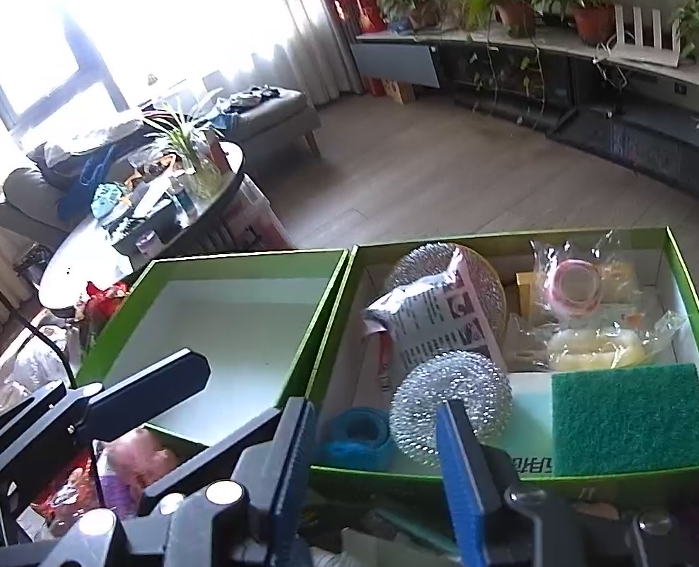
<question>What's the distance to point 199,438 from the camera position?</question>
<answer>Roughly 367 millimeters.</answer>
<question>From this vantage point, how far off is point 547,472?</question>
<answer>Roughly 220 millimeters.</answer>
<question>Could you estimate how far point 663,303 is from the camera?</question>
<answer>Roughly 284 millimeters.</answer>
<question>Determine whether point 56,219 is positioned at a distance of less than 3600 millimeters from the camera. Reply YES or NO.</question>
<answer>YES.</answer>
